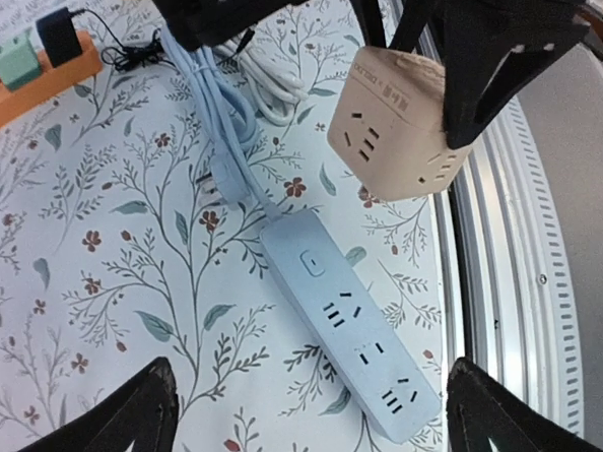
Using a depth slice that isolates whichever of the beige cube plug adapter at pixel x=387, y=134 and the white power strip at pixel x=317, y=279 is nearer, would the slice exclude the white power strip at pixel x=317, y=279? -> yes
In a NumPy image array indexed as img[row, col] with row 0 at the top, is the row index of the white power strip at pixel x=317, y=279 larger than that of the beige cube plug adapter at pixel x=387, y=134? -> yes
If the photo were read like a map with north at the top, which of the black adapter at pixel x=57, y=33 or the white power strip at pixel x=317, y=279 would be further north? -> the black adapter
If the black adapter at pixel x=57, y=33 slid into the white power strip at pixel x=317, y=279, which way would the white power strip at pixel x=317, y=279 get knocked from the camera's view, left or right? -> right
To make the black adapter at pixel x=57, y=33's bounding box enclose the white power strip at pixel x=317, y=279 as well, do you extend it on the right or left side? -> right
